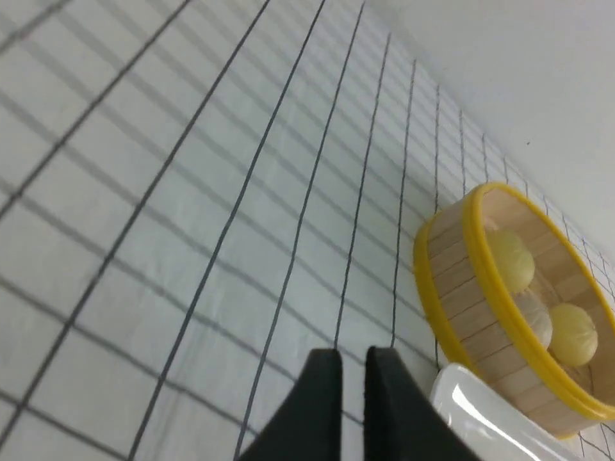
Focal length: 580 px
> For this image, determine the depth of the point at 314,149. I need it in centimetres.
47.6
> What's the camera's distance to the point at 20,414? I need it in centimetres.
23.2
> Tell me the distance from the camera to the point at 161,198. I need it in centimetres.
33.3
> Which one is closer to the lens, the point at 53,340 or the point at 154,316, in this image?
point at 53,340
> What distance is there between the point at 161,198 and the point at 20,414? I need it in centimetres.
13.9
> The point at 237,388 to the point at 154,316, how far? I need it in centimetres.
5.7
